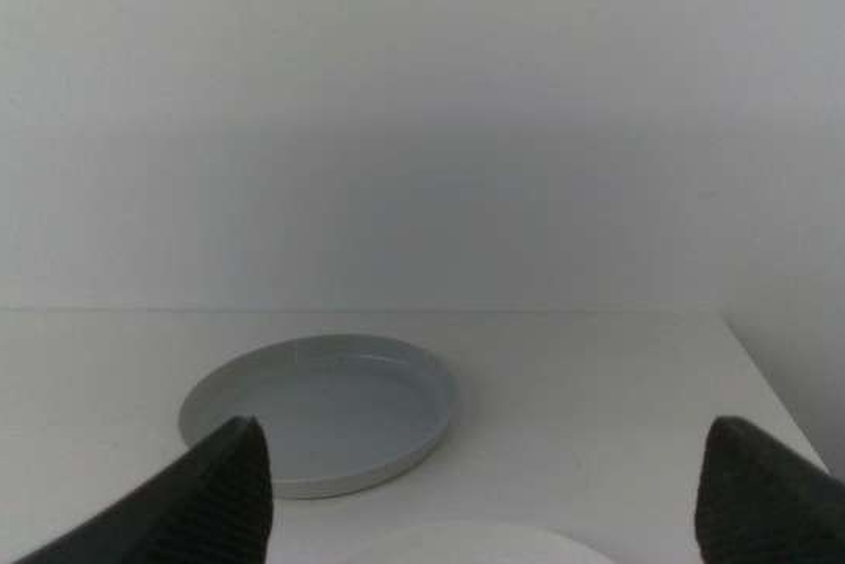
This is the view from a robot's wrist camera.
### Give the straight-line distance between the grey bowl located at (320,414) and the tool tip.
40.2 centimetres

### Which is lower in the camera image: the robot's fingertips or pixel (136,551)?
pixel (136,551)

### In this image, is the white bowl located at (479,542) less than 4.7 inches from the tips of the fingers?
no

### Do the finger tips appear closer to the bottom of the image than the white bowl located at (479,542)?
no

